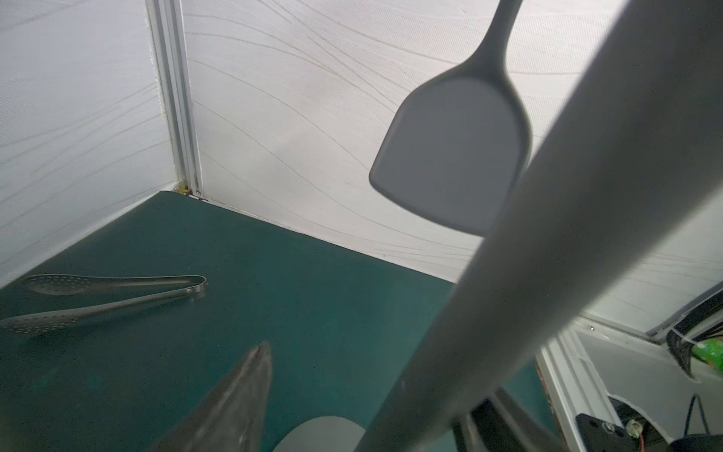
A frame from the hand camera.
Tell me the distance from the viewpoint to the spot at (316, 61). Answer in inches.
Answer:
15.0
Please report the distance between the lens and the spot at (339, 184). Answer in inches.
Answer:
18.6
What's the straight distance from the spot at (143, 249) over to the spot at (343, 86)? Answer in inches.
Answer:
14.9
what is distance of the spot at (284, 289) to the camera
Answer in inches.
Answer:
15.3
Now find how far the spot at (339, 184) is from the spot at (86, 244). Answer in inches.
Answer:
15.0
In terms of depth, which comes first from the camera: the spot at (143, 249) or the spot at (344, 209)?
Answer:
spot at (143, 249)
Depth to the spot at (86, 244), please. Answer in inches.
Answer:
14.2
